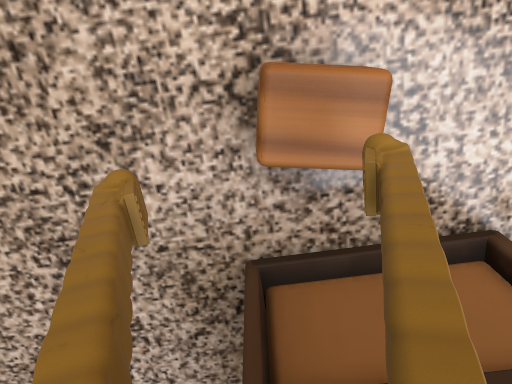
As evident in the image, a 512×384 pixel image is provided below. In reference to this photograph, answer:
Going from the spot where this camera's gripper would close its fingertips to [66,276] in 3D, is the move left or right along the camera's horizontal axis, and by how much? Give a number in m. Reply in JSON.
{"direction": "left", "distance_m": 0.064}

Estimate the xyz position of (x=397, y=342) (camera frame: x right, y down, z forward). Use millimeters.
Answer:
(32, 34, 81)

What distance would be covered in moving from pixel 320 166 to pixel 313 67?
0.249 ft

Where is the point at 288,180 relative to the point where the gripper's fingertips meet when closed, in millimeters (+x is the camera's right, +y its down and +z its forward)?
(35, -4, 121)

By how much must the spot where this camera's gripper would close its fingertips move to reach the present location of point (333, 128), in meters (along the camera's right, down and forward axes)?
(0.062, -0.042, 0.042)

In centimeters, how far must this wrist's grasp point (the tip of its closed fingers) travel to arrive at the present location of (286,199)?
13.4

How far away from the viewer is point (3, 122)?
0.330 m

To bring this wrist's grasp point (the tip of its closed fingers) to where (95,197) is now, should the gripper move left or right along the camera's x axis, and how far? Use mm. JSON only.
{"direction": "left", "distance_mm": 88}

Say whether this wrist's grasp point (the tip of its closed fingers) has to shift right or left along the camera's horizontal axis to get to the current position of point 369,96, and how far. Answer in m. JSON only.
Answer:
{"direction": "right", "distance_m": 0.088}

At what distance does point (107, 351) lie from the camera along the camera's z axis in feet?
0.305

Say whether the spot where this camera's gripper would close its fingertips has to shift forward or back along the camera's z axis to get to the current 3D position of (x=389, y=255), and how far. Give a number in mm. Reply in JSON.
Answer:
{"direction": "back", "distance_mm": 121}

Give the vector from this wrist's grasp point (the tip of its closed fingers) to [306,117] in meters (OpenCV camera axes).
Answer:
(0.041, -0.049, 0.038)

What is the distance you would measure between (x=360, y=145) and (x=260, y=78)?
93 millimetres

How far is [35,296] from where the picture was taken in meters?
0.402

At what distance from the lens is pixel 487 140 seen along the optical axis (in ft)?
1.122

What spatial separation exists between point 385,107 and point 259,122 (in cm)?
9.6

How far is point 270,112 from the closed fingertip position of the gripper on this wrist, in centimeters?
6.6

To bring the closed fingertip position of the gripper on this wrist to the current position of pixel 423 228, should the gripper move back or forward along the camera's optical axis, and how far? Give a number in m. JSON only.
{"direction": "back", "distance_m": 0.112}

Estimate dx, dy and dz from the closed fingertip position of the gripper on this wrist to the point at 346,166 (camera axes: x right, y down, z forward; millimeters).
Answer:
(76, -13, 54)

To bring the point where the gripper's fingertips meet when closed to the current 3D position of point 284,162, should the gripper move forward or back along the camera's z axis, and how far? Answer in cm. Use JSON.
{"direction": "forward", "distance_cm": 5.2}
